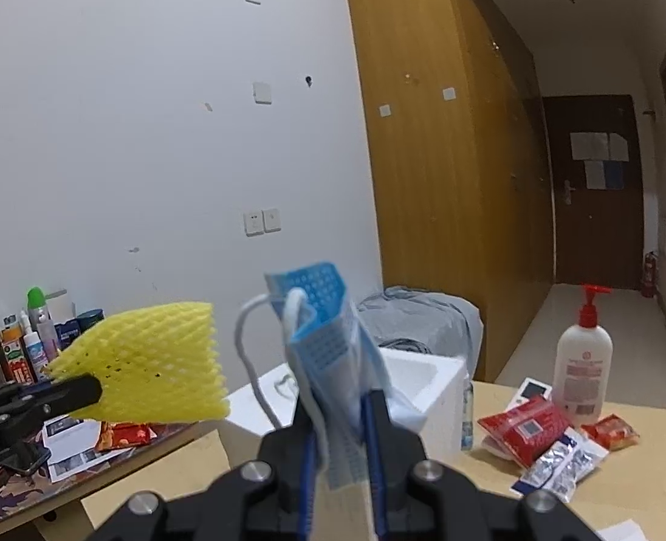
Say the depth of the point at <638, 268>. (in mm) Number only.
2918
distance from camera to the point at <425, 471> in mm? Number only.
73
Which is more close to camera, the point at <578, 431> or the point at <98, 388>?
point at <98, 388>
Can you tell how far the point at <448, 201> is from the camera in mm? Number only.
1693
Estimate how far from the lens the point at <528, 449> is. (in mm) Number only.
346
